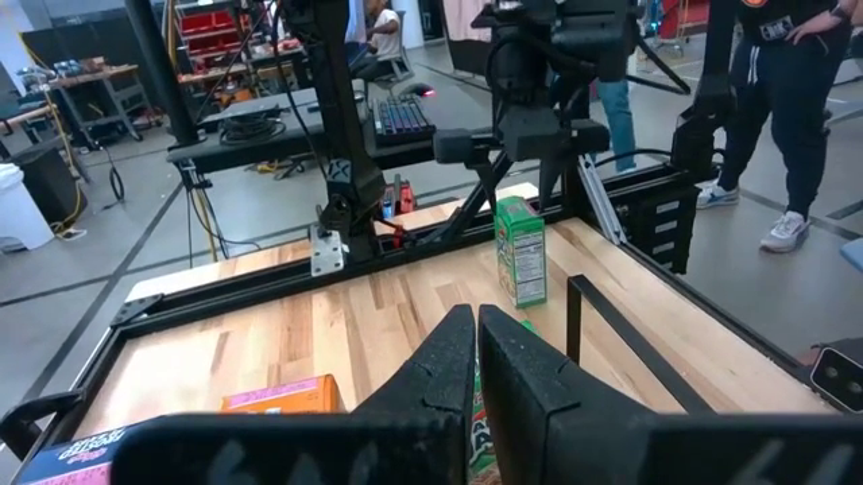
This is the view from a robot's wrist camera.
the green cereal box seen at (519,227) estimated length (cm) ... 13.7
depth of the green cereal box seen at (519,227) (cm) ... 50.1
